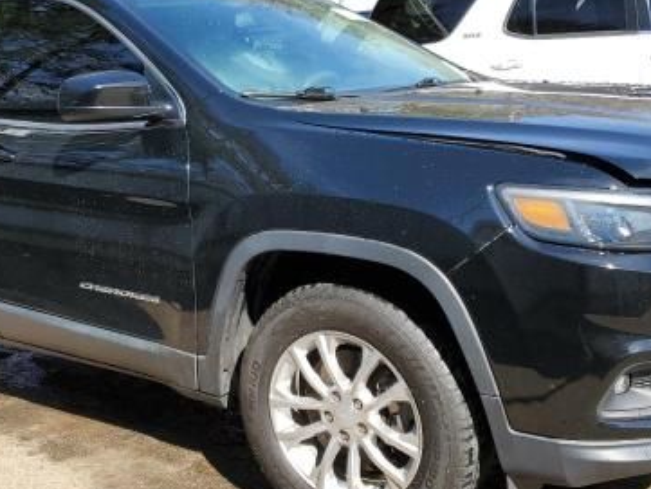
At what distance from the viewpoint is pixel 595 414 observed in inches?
105

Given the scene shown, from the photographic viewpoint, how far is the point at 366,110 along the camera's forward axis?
10.2 ft

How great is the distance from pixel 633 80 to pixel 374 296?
4.83 meters

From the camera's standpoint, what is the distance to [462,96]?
3.52 meters

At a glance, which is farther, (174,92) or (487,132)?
(174,92)

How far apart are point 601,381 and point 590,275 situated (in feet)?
0.95

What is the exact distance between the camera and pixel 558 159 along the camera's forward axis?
2692 mm

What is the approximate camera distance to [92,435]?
409cm

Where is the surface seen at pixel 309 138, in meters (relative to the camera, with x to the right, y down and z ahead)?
(-0.05, -0.33, 3.03)

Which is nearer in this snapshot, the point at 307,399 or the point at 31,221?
the point at 307,399

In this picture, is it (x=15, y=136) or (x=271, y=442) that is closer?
(x=271, y=442)

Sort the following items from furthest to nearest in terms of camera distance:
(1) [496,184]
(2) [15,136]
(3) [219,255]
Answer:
(2) [15,136]
(3) [219,255]
(1) [496,184]

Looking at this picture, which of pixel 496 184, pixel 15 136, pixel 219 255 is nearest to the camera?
pixel 496 184

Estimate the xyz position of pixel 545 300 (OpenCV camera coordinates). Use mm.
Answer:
(582, 149, 2626)

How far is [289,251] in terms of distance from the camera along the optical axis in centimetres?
306

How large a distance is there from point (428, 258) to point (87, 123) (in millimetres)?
1485

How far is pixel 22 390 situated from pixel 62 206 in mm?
1487

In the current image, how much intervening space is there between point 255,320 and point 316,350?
33 cm

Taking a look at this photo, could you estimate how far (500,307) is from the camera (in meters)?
2.68

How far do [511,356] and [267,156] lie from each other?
978mm

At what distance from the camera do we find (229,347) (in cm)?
331

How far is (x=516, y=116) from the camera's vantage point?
2.97 meters

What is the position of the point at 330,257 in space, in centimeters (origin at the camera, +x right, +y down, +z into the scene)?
(2, 4, 309)
